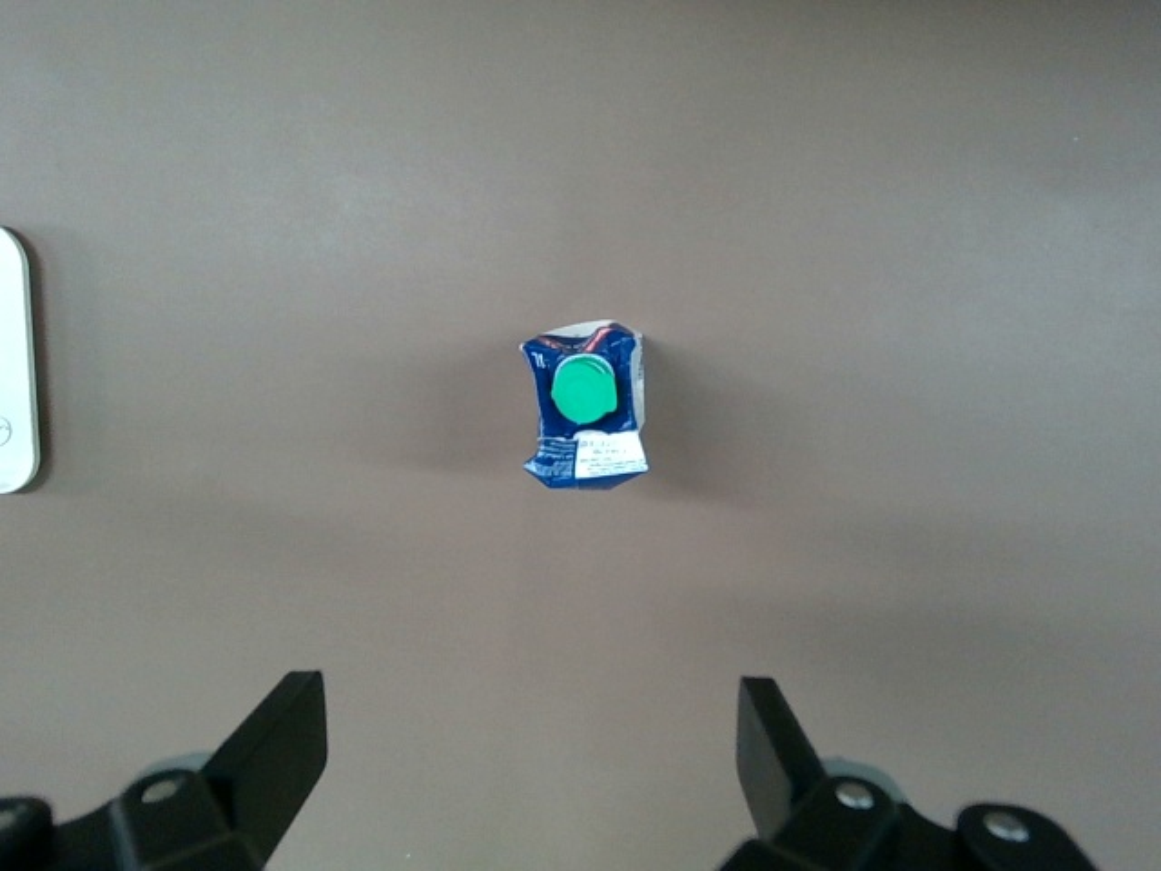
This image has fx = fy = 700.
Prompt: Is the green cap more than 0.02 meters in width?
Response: Yes

